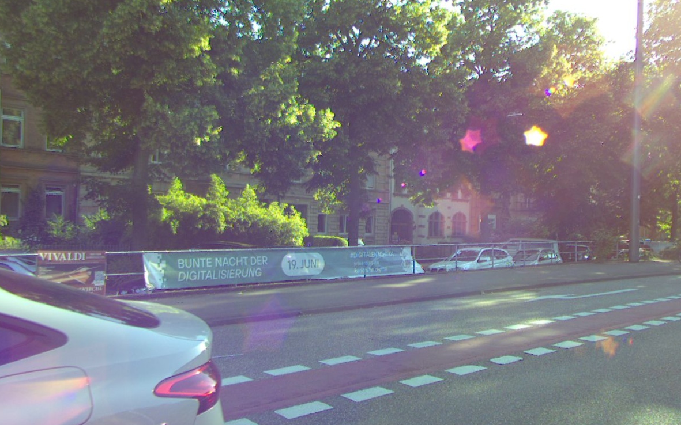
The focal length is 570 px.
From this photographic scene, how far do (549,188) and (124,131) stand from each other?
31916mm

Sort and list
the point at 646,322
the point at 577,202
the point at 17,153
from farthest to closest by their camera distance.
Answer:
the point at 577,202
the point at 17,153
the point at 646,322

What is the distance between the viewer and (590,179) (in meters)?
39.7

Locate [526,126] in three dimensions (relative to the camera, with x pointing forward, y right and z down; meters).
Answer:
(30.33, 9.77, -4.34)

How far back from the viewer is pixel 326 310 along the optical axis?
34.5 ft

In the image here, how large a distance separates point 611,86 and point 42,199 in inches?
1333

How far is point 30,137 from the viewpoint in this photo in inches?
1144

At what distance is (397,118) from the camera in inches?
939

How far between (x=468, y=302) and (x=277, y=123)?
26.5 ft

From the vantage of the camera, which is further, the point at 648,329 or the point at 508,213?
the point at 508,213

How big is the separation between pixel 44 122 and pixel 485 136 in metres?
21.4

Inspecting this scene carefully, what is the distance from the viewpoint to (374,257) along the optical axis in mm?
15292

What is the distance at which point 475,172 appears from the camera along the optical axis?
37.9 metres

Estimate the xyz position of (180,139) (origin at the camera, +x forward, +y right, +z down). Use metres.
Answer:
(14.84, -4.18, -1.82)

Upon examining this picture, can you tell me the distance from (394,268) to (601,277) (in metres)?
6.56

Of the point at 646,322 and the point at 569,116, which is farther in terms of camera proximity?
the point at 569,116

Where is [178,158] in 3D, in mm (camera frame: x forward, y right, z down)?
(15564, -4426, -1408)

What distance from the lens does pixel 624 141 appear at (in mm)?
37579

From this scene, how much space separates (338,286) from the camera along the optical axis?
43.2 ft

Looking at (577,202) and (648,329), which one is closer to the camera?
(648,329)

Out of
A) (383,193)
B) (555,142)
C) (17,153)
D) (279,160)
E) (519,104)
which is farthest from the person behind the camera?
(383,193)

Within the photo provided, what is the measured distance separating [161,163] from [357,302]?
10203 millimetres

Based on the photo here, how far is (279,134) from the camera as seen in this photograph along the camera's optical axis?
56.1 ft
